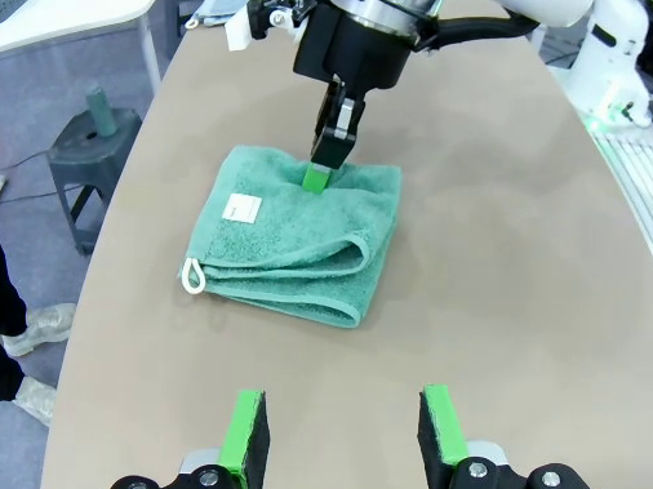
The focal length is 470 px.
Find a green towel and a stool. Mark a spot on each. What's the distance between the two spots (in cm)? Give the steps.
Green towel: pixel (309, 259), depth ≈ 39.4 cm
Stool: pixel (88, 159), depth ≈ 117.6 cm
Difference across the image ≈ 78.1 cm
Depth difference = 117.6 - 39.4 = 78.2 cm
Distance = sqrt(difference across the image^2 + depth difference^2) = sqrt(78.1^2 + 78.2^2) = 110.5 cm
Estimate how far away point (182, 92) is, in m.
0.58
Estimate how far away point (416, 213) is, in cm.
46.4
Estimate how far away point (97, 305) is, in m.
0.39
